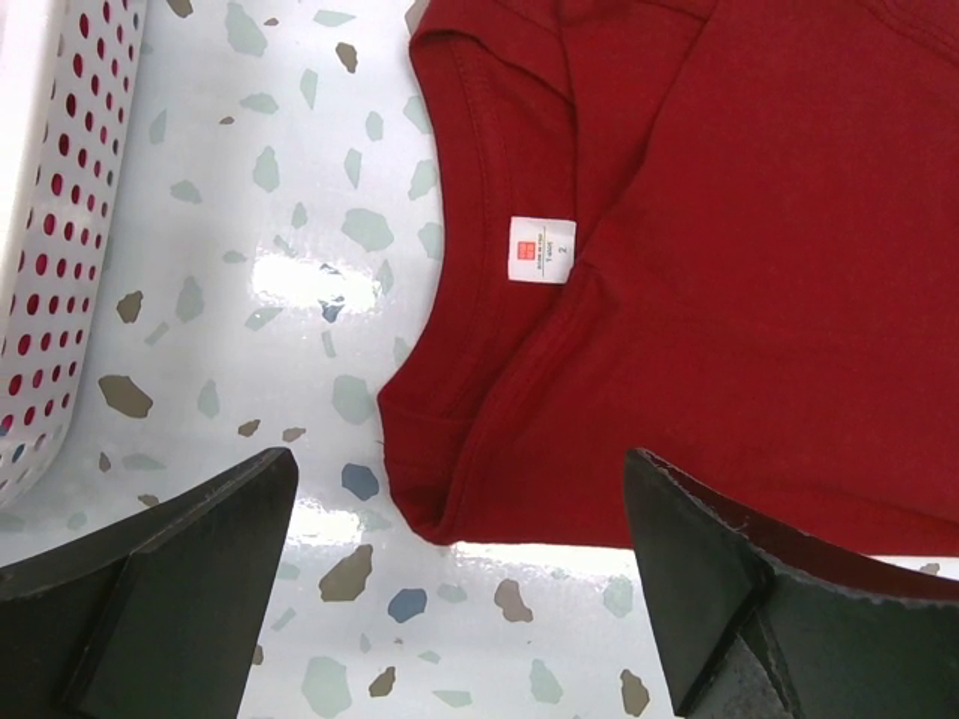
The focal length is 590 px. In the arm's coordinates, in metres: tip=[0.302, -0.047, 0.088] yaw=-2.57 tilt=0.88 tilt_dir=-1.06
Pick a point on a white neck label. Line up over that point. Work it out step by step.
White neck label: at (540, 247)
Going straight down, the gripper lands at: (450, 435)
Gap right in the picture ≈ 0.035 m
Gap up in the picture ≈ 0.073 m
Picture right, in the arm's axes = (cos(yaw), sin(yaw)) = (cos(-2.57), sin(-2.57)) = (-0.841, -0.541)
Picture up, in the arm's axes = (-sin(yaw), cos(yaw)) = (0.541, -0.841)
Move = gap right * picture right + gap up * picture up = 0.035 * (-0.841, -0.541) + 0.073 * (0.541, -0.841) = (0.010, -0.080) m
Goal = tip + move = (0.302, -0.047) + (0.010, -0.080) = (0.312, -0.127) m
Length of the move = sqrt(0.010^2 + (-0.080)^2) = 0.081 m
Lined up before the move (within 0.02 m)? 0.081 >= 0.02, so no
